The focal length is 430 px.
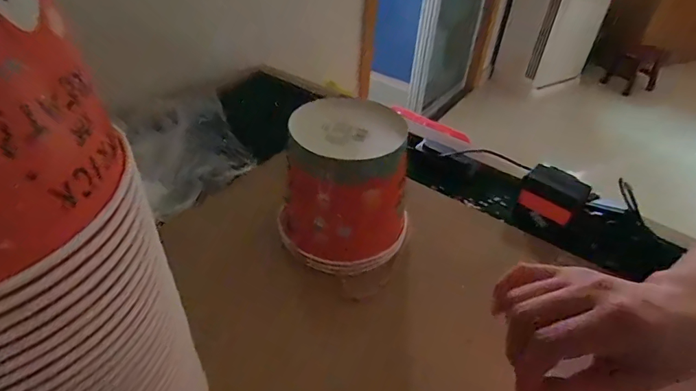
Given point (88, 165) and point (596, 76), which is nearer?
point (88, 165)

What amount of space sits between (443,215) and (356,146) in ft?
0.641

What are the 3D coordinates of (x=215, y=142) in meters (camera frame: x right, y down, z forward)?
(-0.192, -0.077, 0.625)

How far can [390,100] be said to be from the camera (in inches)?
94.79

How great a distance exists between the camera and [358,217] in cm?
45.7

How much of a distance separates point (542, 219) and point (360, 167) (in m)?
0.296

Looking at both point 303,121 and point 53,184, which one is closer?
point 53,184

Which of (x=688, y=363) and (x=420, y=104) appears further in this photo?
(x=420, y=104)

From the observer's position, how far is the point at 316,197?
1.479 ft

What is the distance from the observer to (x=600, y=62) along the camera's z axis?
2.389 metres

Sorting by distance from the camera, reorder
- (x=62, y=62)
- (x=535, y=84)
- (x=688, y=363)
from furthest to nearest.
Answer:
1. (x=535, y=84)
2. (x=688, y=363)
3. (x=62, y=62)

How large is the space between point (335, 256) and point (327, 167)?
0.365 feet

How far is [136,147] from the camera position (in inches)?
22.15

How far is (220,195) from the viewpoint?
1.914 ft

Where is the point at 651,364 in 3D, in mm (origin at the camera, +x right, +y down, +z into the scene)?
(170, 95, 241)

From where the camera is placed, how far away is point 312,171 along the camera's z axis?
1.445ft

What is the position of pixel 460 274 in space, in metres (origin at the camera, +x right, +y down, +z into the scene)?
(0.147, 0.103, 0.566)

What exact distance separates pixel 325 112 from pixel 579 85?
2474 millimetres

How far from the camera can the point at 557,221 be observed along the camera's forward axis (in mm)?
568

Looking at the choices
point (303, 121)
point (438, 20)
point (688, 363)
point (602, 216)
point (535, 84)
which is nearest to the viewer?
point (688, 363)

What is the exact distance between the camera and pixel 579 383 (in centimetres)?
25.0

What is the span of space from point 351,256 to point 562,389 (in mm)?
265

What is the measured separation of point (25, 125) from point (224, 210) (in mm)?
441
